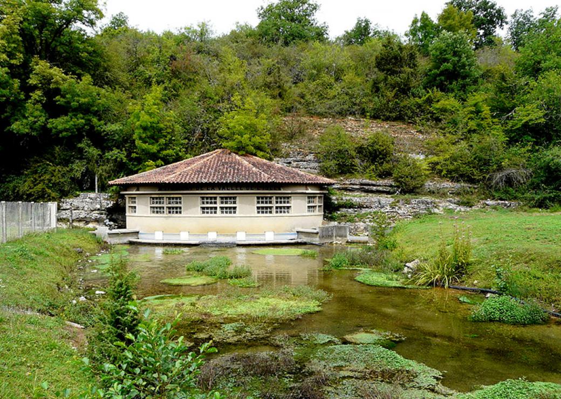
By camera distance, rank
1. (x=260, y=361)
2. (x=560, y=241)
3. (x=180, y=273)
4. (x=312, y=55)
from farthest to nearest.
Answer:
(x=312, y=55), (x=180, y=273), (x=560, y=241), (x=260, y=361)

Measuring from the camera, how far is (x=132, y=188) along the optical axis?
66.0ft

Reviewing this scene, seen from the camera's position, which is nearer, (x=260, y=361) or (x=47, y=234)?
(x=260, y=361)

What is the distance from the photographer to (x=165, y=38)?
1318 inches

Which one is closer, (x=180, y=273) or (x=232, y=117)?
(x=180, y=273)

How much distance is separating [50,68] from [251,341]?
2505 centimetres

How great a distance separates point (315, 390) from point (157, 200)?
16.7 meters

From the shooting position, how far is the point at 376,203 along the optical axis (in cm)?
2208

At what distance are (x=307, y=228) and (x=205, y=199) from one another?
5502 millimetres

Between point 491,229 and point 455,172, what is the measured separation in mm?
13318

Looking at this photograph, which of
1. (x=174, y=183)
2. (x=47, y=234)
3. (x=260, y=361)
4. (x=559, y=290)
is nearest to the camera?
(x=260, y=361)

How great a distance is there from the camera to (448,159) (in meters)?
25.1

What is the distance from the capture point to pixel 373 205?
22.0 metres

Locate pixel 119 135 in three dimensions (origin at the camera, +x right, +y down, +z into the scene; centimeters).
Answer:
(-1021, -409, 2395)

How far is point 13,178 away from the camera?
2327cm

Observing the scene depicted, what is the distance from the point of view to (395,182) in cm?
2389

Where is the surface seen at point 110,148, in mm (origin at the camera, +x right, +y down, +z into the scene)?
(-11167, -3380, 24797)

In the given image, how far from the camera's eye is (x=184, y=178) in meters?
18.8

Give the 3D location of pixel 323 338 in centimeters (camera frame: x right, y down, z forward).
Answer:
(69, 225, 611)

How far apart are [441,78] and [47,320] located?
33.0 metres

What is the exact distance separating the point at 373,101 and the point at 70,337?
3050 centimetres

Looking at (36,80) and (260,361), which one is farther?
(36,80)

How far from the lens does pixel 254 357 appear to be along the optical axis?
17.6 feet
